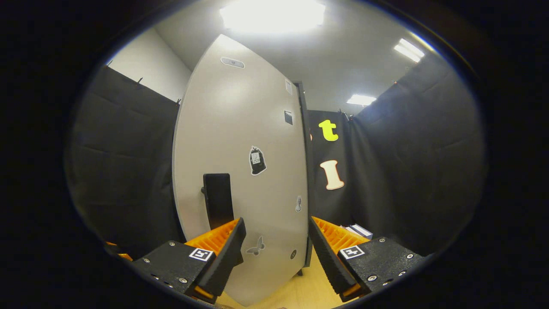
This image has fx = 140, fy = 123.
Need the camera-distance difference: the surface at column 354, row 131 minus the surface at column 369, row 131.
8.0 centimeters
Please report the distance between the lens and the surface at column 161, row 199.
25.5 centimeters
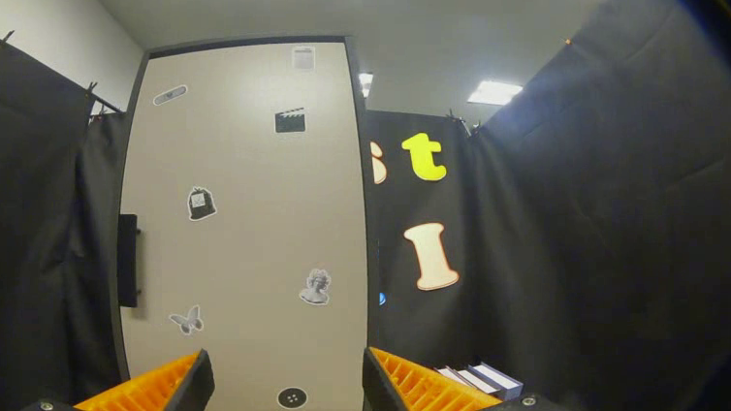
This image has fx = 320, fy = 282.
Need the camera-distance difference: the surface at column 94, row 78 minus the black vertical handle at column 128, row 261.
123.5 centimeters
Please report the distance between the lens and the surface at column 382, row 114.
144.2 centimeters
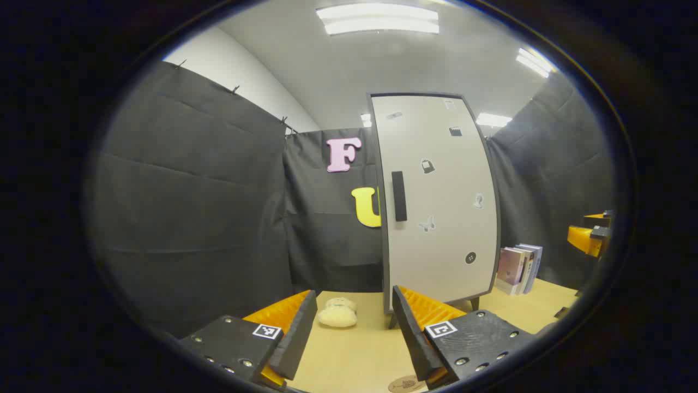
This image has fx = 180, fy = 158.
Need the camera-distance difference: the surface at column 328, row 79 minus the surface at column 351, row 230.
48.3 centimeters
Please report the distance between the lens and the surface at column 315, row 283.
89.2 centimeters
